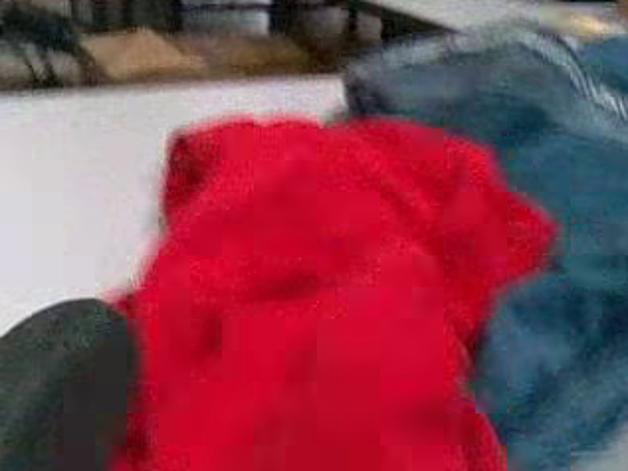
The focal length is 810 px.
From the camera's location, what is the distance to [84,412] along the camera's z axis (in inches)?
3.26

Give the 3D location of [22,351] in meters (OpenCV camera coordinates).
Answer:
(-0.030, 0.012, 0.082)

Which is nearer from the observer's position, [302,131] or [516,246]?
[516,246]

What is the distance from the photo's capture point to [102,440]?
0.289 ft

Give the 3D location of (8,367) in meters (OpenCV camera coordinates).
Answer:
(-0.030, 0.013, 0.078)

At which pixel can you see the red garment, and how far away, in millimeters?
[317, 408], 183 millimeters

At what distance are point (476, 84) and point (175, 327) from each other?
10.04 inches

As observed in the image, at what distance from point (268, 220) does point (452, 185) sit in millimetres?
91

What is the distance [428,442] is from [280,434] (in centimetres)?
3.6

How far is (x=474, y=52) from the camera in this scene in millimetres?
472

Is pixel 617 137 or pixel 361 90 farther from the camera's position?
pixel 361 90

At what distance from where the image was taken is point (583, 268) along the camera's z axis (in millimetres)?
319

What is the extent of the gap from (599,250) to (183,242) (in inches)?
6.77

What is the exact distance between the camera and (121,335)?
0.10 m

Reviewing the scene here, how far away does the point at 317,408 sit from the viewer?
0.601 feet

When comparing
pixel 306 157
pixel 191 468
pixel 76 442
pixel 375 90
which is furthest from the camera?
pixel 375 90

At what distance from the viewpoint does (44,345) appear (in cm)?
8.3

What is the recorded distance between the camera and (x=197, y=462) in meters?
0.19
